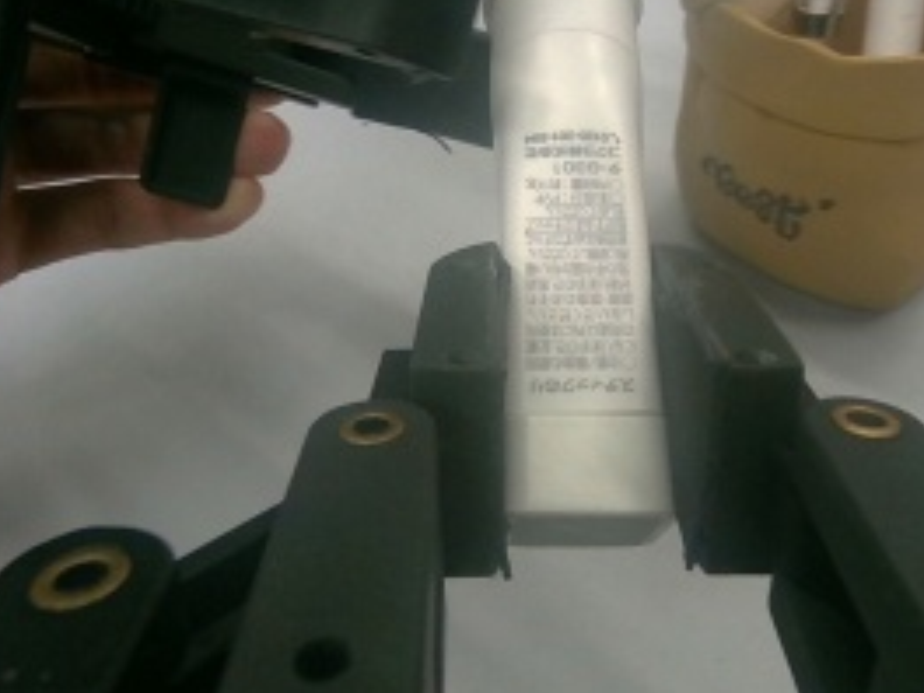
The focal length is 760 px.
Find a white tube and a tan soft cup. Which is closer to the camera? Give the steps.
White tube: pixel (586, 428), depth: about 7.8 cm
Tan soft cup: pixel (845, 148), depth: about 15.8 cm
Comparison: 7.8 < 15.8
Closer to the camera: white tube
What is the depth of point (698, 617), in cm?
16.0
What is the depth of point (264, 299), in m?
0.251
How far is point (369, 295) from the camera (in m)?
0.241
